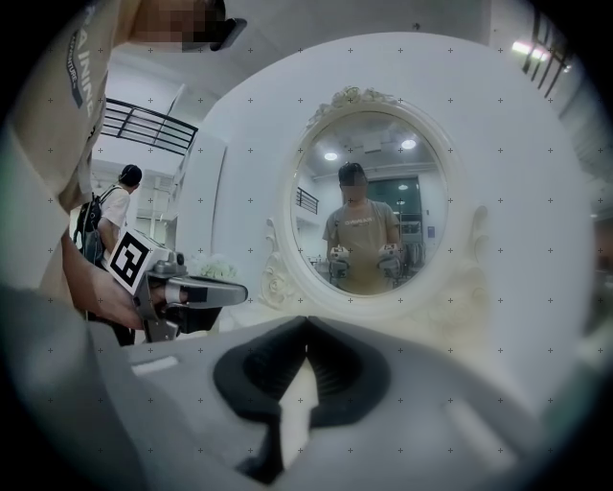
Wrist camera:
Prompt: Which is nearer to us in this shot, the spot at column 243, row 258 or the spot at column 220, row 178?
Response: spot at column 243, row 258

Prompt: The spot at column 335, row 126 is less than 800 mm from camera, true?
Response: yes

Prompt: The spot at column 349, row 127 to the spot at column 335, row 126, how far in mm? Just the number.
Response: 52

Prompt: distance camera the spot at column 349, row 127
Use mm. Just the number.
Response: 409

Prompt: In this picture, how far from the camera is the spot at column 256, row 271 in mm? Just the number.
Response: 622

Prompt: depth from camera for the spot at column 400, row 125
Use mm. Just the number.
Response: 313

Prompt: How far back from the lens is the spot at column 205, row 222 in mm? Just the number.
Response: 888

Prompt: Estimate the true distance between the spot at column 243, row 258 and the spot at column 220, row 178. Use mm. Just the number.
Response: 700

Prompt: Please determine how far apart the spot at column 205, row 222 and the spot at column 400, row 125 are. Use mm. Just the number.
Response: 1166

